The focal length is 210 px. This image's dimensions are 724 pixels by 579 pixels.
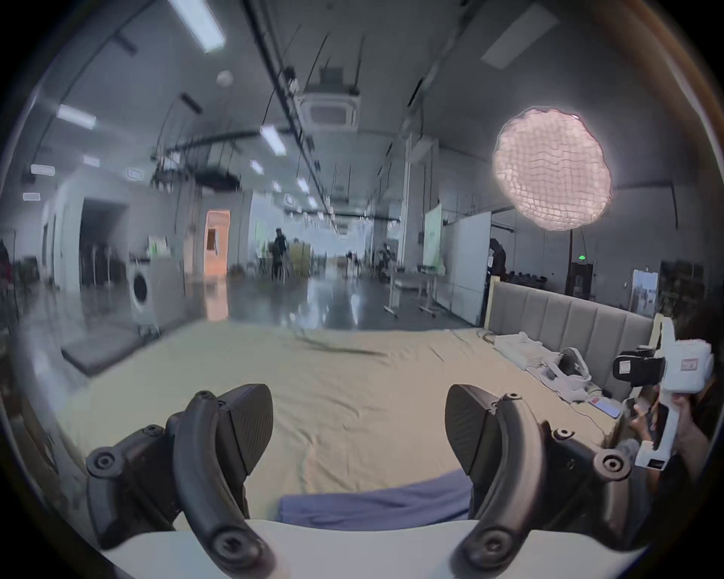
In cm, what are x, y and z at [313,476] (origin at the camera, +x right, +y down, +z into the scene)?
(-9.6, 37.0, 31.2)

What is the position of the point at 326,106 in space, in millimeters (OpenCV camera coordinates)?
(-557, -2862, 2496)

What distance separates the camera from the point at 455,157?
6.230 m

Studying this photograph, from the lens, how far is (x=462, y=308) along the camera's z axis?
3409 millimetres

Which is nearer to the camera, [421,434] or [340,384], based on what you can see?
[421,434]

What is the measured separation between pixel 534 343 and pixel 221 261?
7945 millimetres

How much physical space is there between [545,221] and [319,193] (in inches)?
284.49

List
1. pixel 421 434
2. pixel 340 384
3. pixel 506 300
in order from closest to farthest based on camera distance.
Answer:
pixel 421 434
pixel 340 384
pixel 506 300

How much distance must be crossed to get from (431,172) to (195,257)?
8405mm

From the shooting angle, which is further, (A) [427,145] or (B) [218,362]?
(A) [427,145]

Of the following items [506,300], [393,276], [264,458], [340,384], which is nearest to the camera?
[264,458]

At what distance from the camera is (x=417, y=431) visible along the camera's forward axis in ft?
1.533

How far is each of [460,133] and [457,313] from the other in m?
5.474

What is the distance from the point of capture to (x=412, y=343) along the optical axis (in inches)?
43.10

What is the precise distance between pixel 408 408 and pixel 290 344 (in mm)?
628

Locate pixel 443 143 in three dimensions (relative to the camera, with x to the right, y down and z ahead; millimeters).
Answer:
(2686, -4893, 5675)

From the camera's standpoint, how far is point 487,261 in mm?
2759

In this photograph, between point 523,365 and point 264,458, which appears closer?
point 264,458

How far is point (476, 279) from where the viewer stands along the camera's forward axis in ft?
9.933

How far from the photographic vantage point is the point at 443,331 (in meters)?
1.326

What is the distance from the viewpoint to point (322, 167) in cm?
688.8

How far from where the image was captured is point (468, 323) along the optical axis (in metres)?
3.175

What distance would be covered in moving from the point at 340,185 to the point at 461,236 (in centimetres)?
526.6
